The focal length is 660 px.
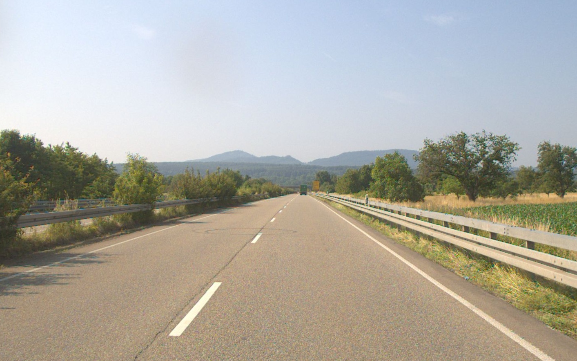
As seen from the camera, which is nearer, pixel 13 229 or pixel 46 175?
pixel 13 229

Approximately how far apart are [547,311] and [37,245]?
1296 cm

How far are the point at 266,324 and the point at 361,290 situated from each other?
2824 millimetres

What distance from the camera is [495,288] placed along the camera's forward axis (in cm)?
1056

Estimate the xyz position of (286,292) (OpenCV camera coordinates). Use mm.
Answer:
(-27, 1595, 9865)

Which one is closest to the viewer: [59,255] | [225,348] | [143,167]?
[225,348]

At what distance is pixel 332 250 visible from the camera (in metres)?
16.6

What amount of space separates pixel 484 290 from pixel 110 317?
556 centimetres

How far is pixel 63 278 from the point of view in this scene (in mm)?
11447

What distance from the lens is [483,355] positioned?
615cm

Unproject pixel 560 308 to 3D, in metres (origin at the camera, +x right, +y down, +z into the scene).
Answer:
(3.64, 1.64, 8.67)

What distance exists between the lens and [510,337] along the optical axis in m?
6.86

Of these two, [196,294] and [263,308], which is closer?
[263,308]

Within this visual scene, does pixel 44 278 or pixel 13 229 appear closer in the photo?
pixel 44 278

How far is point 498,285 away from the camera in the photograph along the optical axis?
11025 millimetres

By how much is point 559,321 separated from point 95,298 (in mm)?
6157

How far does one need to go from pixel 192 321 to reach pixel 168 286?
2925 millimetres

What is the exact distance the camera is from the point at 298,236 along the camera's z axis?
21.0 meters

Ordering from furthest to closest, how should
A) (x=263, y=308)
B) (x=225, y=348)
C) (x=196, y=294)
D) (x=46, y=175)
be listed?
(x=46, y=175), (x=196, y=294), (x=263, y=308), (x=225, y=348)

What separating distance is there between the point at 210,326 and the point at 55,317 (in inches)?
80.1

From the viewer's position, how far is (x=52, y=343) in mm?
6699

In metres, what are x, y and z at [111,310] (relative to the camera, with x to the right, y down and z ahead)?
(-2.22, 1.56, 8.38)

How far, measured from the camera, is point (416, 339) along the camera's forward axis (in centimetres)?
682
